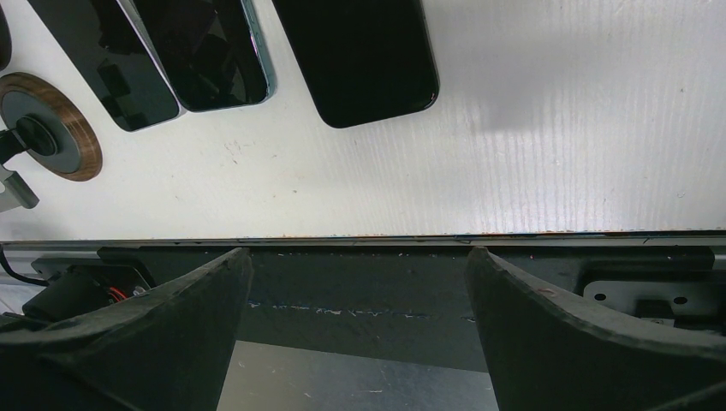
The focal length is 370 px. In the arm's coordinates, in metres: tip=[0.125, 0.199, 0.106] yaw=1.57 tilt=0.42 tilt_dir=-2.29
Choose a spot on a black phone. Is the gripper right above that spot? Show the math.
Black phone: at (359, 38)
Going straight down, the gripper lands at: (411, 154)
Error right in the picture ≈ -0.030 m
Error up in the picture ≈ 0.064 m
Picture right, in the arm's axes = (cos(yaw), sin(yaw)) = (cos(1.57), sin(1.57)) = (0.001, 1.000)
Picture up, in the arm's axes = (-sin(yaw), cos(yaw)) = (-1.000, 0.001)
Move = error right × picture right + error up × picture up = -0.030 × (0.001, 1.000) + 0.064 × (-1.000, 0.001) = (-0.064, -0.030) m
Goal = tip + move = (0.125, 0.199) + (-0.064, -0.030) = (0.061, 0.169) m
Distance to move = √((-0.064)² + (-0.030)²) = 0.071 m
Lined up (within 0.02 m)? 0.071 ≥ 0.02, so no
